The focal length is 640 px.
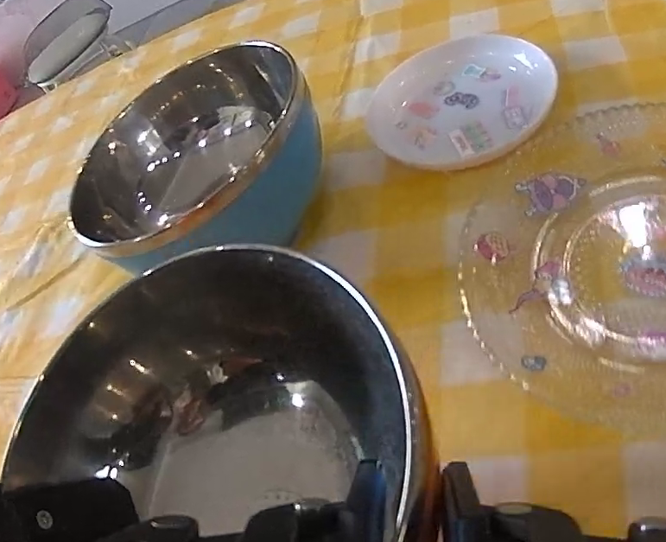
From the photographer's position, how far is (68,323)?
37.1 centimetres

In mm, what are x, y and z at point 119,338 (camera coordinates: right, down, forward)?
(-64, 19, 187)

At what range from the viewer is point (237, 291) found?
0.588 ft

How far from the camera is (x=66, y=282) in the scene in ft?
1.311

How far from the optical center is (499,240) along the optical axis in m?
0.265

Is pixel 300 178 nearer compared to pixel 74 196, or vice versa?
pixel 300 178

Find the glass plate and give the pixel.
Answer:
[654, 269]

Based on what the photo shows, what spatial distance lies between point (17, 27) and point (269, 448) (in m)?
2.215

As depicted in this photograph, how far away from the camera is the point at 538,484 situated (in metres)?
0.200

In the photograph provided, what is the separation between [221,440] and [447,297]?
0.389 ft

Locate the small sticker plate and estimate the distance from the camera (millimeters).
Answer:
(463,101), 327 millimeters

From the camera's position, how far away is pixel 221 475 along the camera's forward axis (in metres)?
0.177

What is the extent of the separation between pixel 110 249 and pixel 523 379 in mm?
177

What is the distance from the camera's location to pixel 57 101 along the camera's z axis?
0.610 metres

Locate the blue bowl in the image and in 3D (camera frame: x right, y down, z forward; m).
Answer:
(203, 157), at (-0.067, -0.058, 0.325)

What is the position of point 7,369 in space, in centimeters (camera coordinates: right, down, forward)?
(-21.1, 5.8, 37.7)

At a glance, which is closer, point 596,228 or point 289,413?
point 289,413

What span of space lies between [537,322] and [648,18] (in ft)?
0.676

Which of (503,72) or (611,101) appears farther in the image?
(503,72)

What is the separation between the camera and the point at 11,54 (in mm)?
1995
